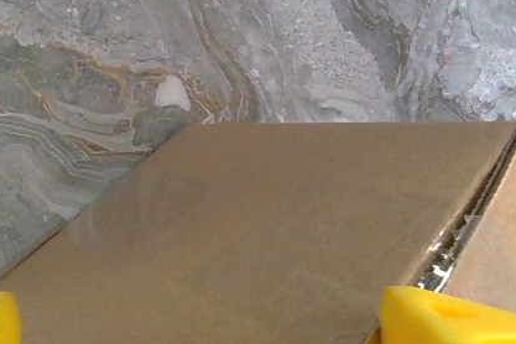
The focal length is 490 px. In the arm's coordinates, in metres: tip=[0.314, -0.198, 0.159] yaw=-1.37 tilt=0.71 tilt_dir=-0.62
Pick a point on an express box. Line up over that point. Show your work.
Express box: at (255, 267)
Spot straight below the gripper: (19, 214)
Offset right in the picture ≈ 0.029 m
Offset up in the picture ≈ 0.001 m
Picture right, in the arm's axes = (cos(yaw), sin(yaw)) = (cos(-1.37), sin(-1.37)) = (0.199, -0.980)
Picture up, in the arm's axes = (-sin(yaw), cos(yaw)) = (0.980, 0.199)
Move = offset right * picture right + offset up * picture up = 0.029 * (0.199, -0.980) + 0.001 * (0.980, 0.199) = (0.007, -0.028) m
Goal = tip + move = (0.314, -0.198) + (0.007, -0.028) = (0.321, -0.226) m
Distance to move = sqrt(0.007^2 + (-0.028)^2) = 0.029 m
Lined up already (within 0.02 m)? 0.029 >= 0.02, so no
